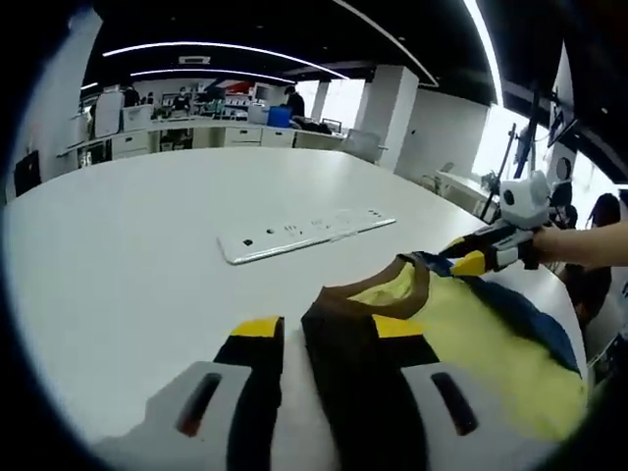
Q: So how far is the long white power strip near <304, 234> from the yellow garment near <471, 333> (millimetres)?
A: The distance is about 226 millimetres.
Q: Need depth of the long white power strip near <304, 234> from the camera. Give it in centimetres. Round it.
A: Depth: 26 centimetres.
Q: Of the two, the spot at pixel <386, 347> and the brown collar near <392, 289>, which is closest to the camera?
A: The spot at pixel <386, 347>, it seems.
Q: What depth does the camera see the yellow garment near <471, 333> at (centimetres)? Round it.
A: Estimated at 15 centimetres.
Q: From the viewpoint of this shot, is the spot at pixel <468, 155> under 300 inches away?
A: yes
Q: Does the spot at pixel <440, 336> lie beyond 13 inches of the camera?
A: no
